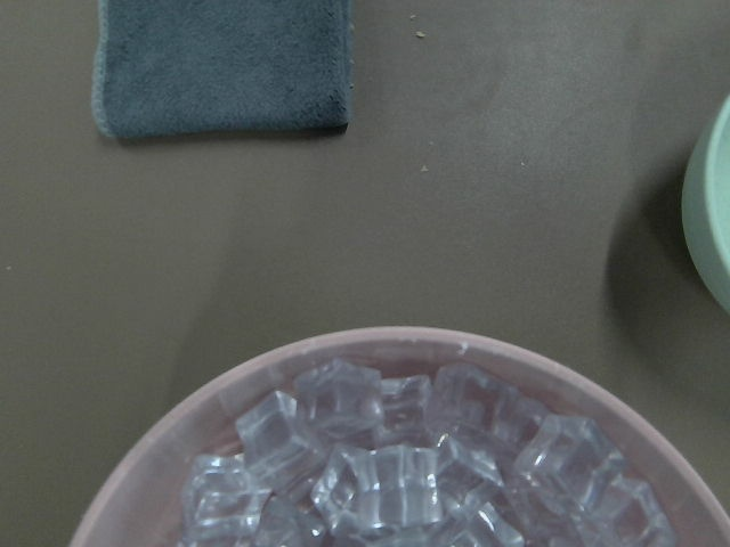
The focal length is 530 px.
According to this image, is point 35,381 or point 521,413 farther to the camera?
point 35,381

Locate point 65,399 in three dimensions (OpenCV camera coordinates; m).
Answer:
(-0.144, 0.061, 0.253)

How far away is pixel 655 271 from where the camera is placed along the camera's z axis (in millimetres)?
244

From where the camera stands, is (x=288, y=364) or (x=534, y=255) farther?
(x=534, y=255)

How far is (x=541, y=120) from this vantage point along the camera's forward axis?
0.256 metres

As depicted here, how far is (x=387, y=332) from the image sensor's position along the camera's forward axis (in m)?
0.151

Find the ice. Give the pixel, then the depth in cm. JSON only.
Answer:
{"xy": [388, 480], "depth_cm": 18.3}

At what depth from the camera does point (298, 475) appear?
0.186 metres

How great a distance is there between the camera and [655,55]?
0.840 ft

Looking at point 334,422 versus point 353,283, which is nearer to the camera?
point 334,422

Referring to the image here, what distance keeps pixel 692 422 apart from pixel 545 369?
5.40 inches

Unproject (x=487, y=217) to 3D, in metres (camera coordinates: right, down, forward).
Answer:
(0.058, -0.026, 0.252)

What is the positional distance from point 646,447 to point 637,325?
0.353ft

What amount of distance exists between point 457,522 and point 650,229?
6.28 inches

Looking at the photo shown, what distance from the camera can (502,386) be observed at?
174 millimetres

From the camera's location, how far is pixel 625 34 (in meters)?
0.258

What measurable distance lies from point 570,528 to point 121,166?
0.252m

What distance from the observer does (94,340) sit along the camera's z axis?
25.5 centimetres
